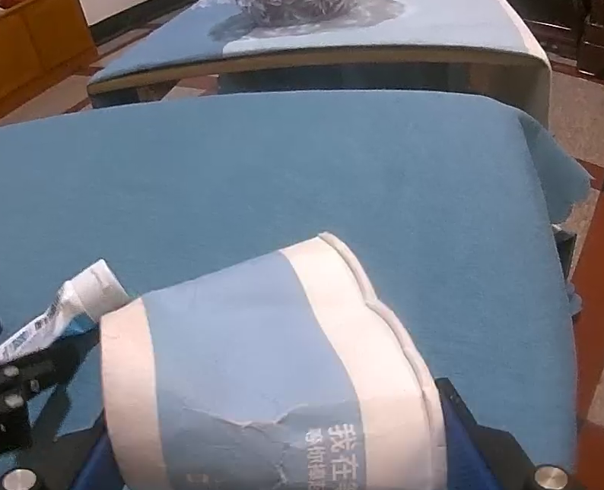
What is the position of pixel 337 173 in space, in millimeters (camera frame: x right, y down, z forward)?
(22, -45, 289)

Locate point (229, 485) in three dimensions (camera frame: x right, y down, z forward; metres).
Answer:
(-0.016, 0.053, 0.092)

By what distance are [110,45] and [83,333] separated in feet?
10.76

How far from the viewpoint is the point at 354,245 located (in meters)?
0.24

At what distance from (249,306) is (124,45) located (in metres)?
3.17

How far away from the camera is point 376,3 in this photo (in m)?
0.60

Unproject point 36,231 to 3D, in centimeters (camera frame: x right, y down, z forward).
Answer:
(-19.4, -1.1, 30.3)

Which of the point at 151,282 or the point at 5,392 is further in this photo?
the point at 151,282

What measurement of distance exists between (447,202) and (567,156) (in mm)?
193

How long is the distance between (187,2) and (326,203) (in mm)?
3834

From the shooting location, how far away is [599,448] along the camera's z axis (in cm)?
55.1

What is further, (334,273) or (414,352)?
(334,273)

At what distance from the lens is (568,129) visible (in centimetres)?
119.8

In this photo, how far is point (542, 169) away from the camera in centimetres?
34.3

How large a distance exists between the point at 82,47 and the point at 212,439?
3.10m

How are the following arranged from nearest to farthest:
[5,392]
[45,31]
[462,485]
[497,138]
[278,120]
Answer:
[462,485] → [5,392] → [497,138] → [278,120] → [45,31]

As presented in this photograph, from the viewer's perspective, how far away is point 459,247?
0.23 meters

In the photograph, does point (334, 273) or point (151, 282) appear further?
point (151, 282)

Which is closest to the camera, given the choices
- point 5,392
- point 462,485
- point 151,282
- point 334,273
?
point 462,485

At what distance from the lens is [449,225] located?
240 millimetres

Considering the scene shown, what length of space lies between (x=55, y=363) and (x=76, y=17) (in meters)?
2.98

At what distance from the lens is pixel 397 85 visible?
473 millimetres

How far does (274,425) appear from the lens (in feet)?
0.31
